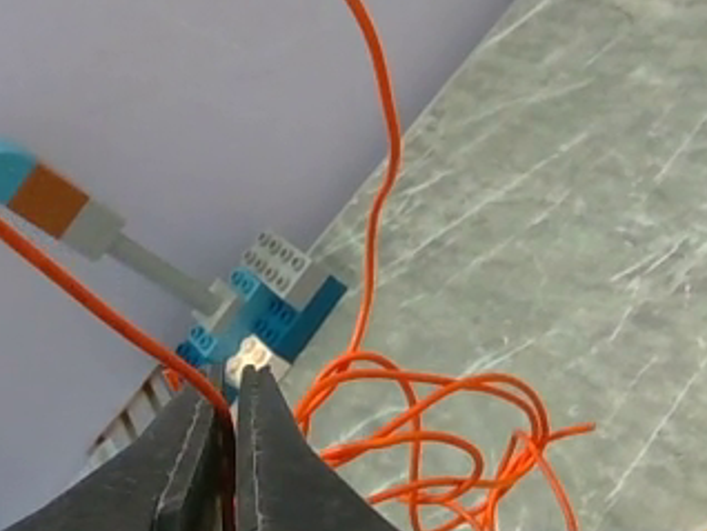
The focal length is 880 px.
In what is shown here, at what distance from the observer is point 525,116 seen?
56.0cm

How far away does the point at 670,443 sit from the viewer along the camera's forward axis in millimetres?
399

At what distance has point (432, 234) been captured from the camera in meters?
0.561

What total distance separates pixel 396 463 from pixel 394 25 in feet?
1.015

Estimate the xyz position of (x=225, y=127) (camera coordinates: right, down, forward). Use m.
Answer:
(-0.089, -0.095, 0.599)

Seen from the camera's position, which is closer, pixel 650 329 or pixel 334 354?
pixel 650 329

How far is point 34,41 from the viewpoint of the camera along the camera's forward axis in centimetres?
52.0

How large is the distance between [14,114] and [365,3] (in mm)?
247

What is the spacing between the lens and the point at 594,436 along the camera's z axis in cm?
42.3

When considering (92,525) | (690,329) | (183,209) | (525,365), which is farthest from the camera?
(183,209)

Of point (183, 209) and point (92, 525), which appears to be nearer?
point (92, 525)

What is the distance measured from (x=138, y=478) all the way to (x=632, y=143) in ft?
1.474

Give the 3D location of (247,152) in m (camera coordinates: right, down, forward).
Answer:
(-0.075, -0.080, 0.614)

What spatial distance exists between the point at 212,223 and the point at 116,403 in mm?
164

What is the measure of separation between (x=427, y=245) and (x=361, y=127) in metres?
0.129

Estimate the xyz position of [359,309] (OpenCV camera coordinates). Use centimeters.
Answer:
(0.3, 2.9, 56.9)

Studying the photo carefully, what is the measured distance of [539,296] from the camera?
0.485 meters

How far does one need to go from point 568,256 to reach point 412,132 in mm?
182

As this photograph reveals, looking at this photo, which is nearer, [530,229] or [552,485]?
[552,485]

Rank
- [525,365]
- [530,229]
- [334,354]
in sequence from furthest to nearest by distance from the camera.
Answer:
[334,354] > [530,229] > [525,365]

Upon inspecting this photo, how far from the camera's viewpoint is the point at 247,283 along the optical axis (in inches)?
23.22

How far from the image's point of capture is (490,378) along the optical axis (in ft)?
1.499

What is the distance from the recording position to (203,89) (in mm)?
581
